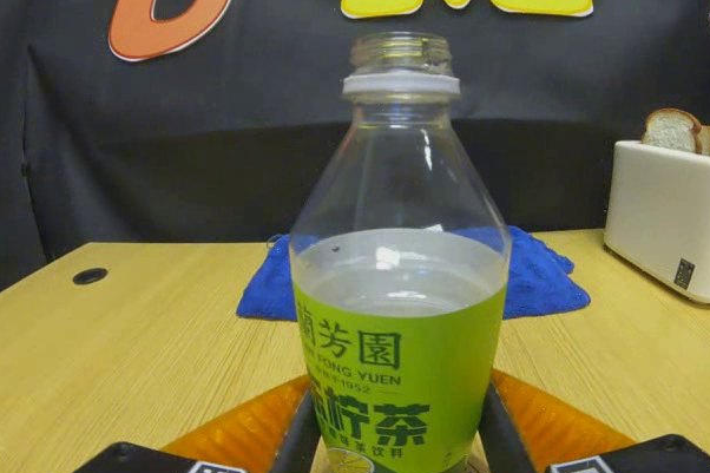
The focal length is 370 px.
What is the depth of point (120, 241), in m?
0.527
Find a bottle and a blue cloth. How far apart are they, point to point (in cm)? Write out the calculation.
Bottle: pixel (398, 235), depth ≈ 8.1 cm
Blue cloth: pixel (544, 294), depth ≈ 31.0 cm
Difference across the image ≈ 15.2 cm
Depth difference = 31.0 - 8.1 = 22.9 cm
Distance = sqrt(difference across the image^2 + depth difference^2) = sqrt(15.2^2 + 22.9^2) = 27.5 cm
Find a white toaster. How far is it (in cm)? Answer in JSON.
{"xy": [696, 205], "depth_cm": 25.7}
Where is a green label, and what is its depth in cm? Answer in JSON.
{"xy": [398, 367], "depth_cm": 7.9}
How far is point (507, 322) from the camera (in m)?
0.283
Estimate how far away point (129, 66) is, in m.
0.420
